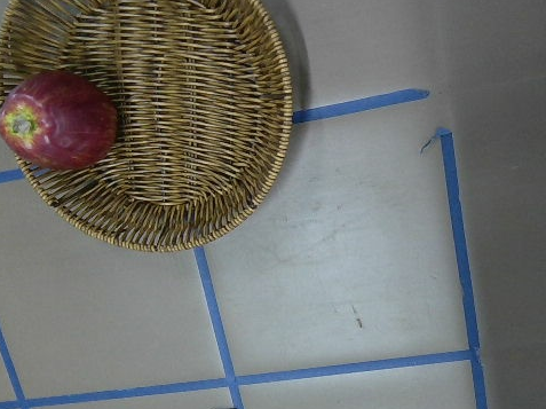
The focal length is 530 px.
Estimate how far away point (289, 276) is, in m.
0.50
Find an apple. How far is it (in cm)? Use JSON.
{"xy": [58, 120], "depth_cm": 41.8}
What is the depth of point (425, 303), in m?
0.49
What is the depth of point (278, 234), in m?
0.49
